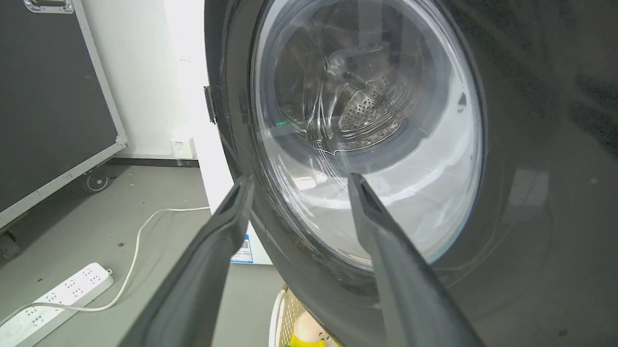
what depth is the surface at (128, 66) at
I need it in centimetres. 91.4 centimetres
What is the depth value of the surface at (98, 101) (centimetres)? 88.3 centimetres
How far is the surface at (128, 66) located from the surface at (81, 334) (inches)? 35.8 inches
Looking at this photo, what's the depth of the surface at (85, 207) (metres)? 0.899 metres
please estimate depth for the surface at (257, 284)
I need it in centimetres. 61.2 centimetres
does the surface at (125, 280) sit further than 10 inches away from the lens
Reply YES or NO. YES
